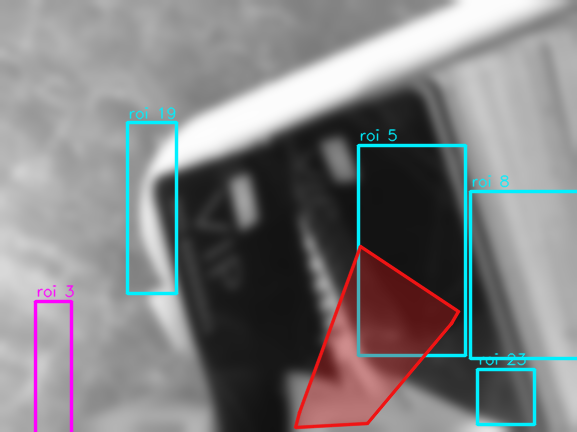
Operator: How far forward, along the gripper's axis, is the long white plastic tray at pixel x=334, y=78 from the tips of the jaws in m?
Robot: 0.013 metres
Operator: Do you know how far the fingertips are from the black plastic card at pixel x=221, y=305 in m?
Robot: 0.032 metres
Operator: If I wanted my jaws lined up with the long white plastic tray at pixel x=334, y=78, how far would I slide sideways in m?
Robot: Right by 0.014 metres
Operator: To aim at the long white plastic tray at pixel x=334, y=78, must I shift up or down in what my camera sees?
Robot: Up
